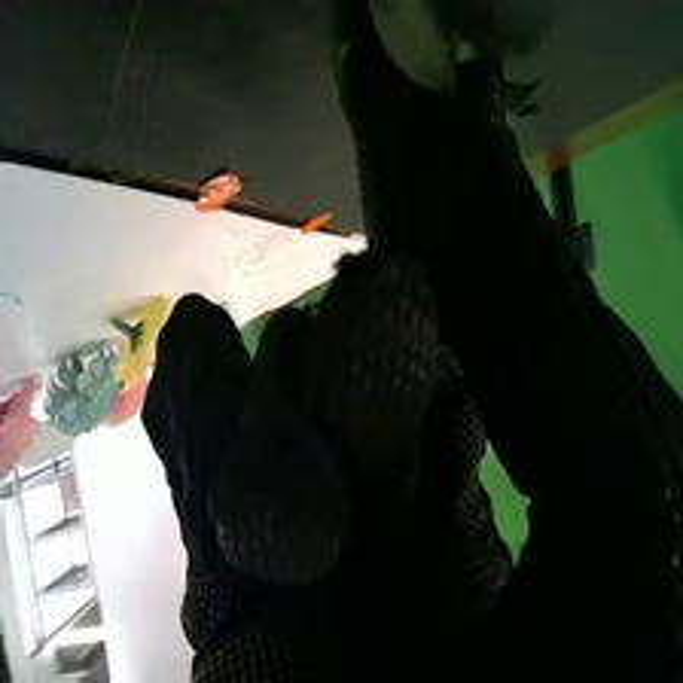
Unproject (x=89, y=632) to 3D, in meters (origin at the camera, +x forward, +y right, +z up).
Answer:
(4.136, -3.088, -2.004)

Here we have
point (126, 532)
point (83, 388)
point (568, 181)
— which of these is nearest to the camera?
point (83, 388)

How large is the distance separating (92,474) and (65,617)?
186.9cm

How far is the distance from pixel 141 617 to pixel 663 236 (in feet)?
12.99

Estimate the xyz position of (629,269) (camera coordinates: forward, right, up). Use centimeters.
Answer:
(103.6, 86.5, 11.8)

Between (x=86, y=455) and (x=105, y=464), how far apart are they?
0.23 meters

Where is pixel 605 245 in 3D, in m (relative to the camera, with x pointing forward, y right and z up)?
(1.049, 0.801, 0.162)

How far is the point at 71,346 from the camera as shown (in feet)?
0.75

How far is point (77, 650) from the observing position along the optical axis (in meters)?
4.23

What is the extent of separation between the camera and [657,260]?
1018 mm

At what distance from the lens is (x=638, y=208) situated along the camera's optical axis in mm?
1024

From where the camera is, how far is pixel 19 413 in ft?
0.81

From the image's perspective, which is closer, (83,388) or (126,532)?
(83,388)

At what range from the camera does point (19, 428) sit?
0.25 metres

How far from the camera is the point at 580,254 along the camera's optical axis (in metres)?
0.37

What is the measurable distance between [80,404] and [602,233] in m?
1.29

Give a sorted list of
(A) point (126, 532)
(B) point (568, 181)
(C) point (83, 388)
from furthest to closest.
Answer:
1. (A) point (126, 532)
2. (B) point (568, 181)
3. (C) point (83, 388)

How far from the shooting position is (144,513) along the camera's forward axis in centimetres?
316.0

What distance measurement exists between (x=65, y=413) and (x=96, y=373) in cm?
2.4

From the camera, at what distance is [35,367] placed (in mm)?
240

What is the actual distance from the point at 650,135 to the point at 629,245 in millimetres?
185

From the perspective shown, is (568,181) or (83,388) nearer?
(83,388)
